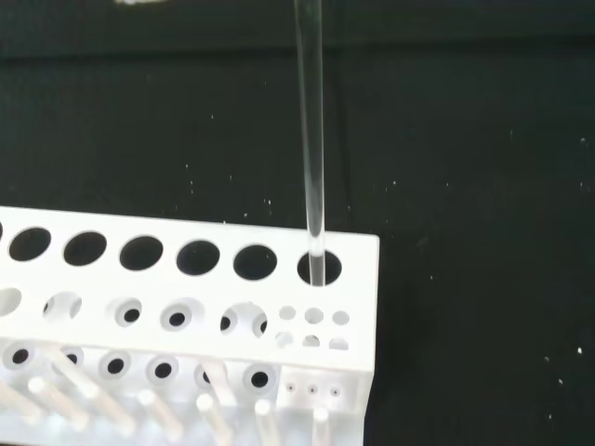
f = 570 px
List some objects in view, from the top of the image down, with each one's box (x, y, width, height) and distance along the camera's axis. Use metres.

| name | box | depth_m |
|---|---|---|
| clear glass tube | [295, 0, 30, 286] | 0.198 |
| white test tube rack | [0, 207, 378, 239] | 0.260 |

